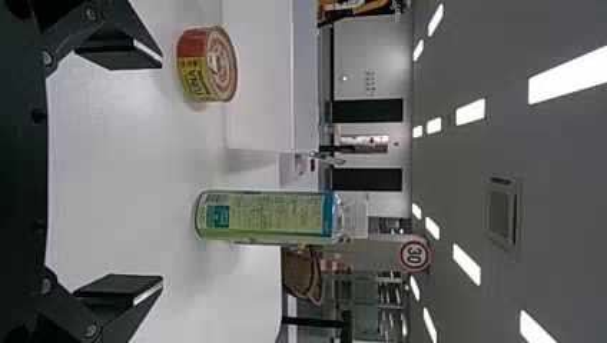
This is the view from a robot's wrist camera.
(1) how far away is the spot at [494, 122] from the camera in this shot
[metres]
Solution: about 4.056 m
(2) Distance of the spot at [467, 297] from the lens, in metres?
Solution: about 4.887 m
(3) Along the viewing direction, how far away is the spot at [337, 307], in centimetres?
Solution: about 1079.9 cm
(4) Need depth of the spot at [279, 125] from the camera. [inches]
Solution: about 15.3 in
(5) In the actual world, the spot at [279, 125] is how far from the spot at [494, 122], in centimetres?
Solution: about 446.5 cm
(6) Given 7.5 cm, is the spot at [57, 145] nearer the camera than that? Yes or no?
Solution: no
